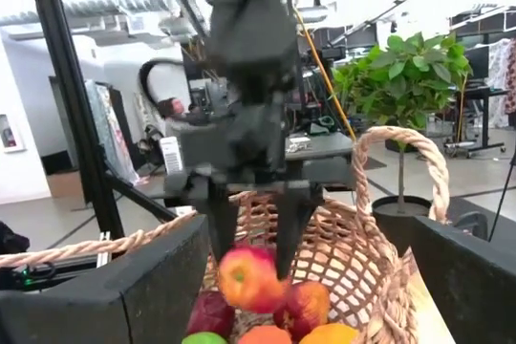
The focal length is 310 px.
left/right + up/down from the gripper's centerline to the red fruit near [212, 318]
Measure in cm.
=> 10.7 cm left, 26.5 cm down
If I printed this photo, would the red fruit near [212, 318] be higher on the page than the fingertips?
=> no
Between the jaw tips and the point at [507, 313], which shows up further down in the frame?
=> the point at [507, 313]
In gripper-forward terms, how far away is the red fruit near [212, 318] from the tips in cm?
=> 21.6 cm
